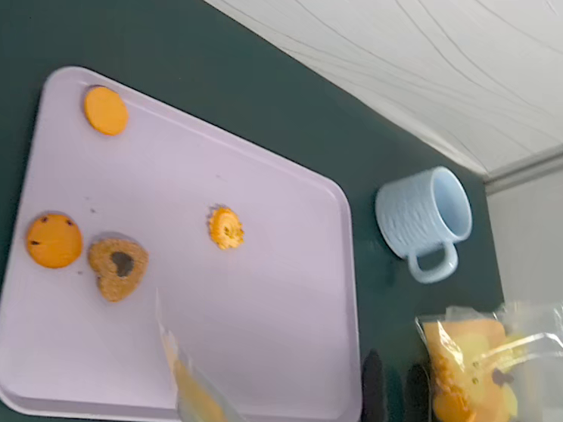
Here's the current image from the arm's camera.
Comparing how far the point at (419,110) and the point at (117,224) are from the camera, the nearer is the point at (117,224).
The point at (99,337) has a depth from the camera of 39 cm.
How much farther the point at (340,179) is than the point at (275,283) from the camera: 13 cm.
distance from the point at (419,110) to the point at (139,283) is roughly 56 cm
